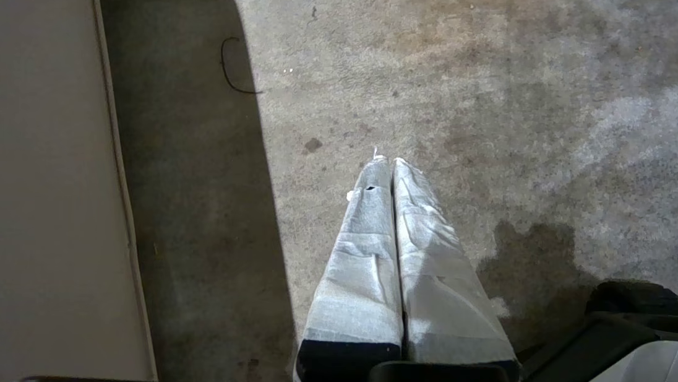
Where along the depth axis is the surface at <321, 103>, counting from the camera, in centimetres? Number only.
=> 57.7
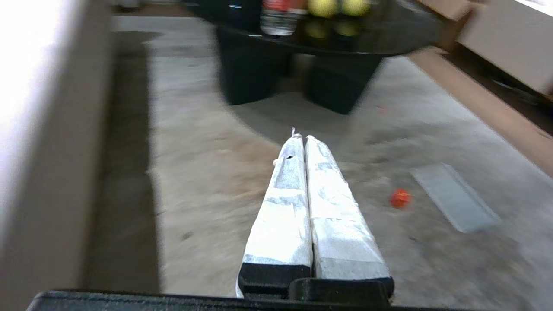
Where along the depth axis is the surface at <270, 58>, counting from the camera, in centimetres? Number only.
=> 108.1
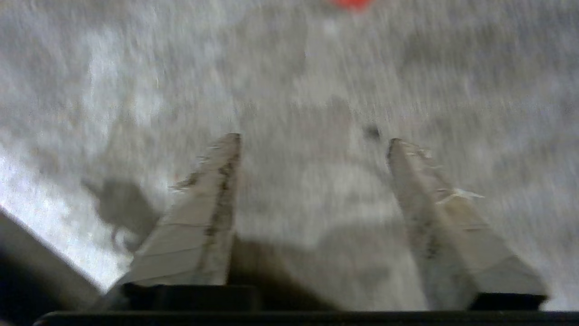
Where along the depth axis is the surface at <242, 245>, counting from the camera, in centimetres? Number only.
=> 40.0
